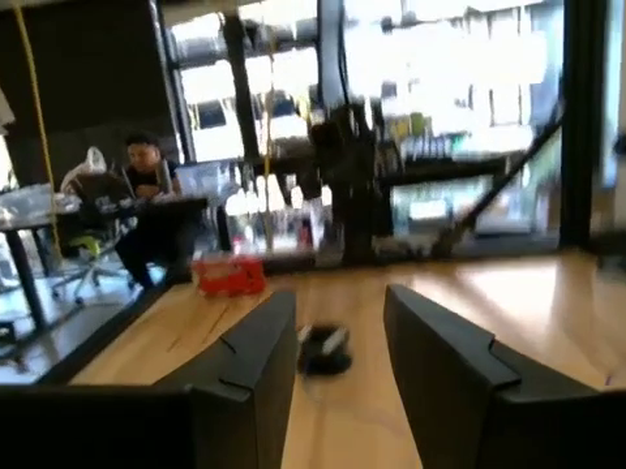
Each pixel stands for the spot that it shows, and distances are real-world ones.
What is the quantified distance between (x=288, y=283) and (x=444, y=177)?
26.34 inches

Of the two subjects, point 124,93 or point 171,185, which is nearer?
point 171,185

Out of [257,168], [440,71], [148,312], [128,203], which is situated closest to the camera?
[148,312]

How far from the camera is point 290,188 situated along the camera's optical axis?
61.7 centimetres

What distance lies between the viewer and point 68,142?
11.801ft

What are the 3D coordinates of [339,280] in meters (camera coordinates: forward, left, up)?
(0.719, -0.044, -0.079)

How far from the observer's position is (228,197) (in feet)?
8.750

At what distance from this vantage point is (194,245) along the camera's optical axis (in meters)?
2.849

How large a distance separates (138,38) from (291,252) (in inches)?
130.53

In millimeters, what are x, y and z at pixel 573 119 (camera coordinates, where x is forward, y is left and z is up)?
(690, -415, 184)

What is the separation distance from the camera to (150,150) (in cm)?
276.1

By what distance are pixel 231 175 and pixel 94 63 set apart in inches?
69.00

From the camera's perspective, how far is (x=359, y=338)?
516mm

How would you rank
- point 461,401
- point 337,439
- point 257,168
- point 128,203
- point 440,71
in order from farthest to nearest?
point 440,71, point 128,203, point 257,168, point 337,439, point 461,401

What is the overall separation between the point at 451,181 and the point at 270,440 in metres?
1.226

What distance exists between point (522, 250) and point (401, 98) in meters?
2.824

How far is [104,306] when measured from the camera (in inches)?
130.97

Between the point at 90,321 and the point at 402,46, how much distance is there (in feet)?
10.280

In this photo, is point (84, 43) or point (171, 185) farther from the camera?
point (84, 43)

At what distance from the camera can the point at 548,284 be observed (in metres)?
0.595

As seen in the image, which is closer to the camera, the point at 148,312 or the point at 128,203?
the point at 148,312

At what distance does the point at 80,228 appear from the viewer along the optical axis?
7.923ft

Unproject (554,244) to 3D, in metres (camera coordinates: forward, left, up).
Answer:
(0.743, -0.417, -0.017)
